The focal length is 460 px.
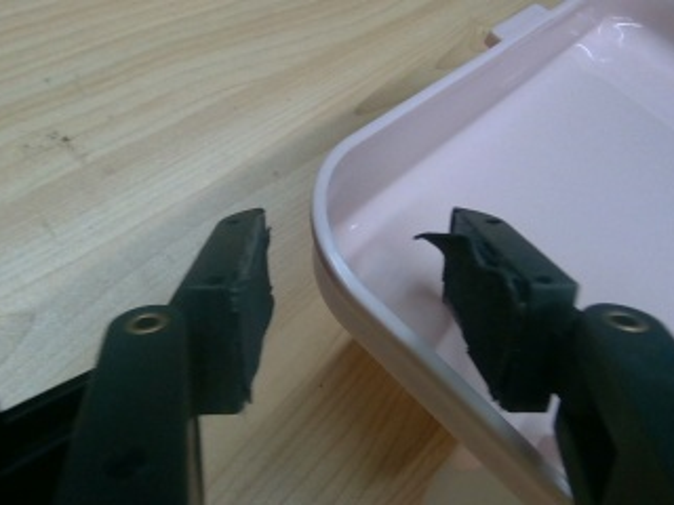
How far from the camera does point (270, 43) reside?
23.8 centimetres

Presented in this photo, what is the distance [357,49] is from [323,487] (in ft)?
0.73

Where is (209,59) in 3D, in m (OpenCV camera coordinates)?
(-0.062, -0.094, 0.220)

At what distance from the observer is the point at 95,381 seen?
2.38 inches

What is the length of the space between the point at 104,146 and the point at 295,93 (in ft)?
0.31

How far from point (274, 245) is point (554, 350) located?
13.1 cm

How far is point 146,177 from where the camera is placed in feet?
0.61

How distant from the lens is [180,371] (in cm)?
6.2

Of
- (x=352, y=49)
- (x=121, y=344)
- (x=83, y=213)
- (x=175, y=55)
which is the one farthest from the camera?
(x=352, y=49)

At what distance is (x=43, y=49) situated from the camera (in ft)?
0.63

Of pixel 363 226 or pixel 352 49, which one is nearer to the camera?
pixel 363 226

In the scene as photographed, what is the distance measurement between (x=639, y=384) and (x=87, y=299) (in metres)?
0.16

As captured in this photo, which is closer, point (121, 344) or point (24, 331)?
point (121, 344)

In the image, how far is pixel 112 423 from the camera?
0.05 m

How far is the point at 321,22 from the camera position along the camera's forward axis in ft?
0.84

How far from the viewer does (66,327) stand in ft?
0.50

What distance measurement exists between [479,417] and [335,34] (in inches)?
9.18

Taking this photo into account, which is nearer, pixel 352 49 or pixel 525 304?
pixel 525 304

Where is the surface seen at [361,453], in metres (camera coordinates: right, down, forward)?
(0.009, 0.075, 0.171)

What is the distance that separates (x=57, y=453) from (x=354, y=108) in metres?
0.21

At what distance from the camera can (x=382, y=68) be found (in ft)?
0.85

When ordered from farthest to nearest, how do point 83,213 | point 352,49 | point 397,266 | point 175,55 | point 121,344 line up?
point 352,49 → point 175,55 → point 83,213 → point 397,266 → point 121,344

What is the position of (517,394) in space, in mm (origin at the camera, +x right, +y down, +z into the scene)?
(32, 26, 83)
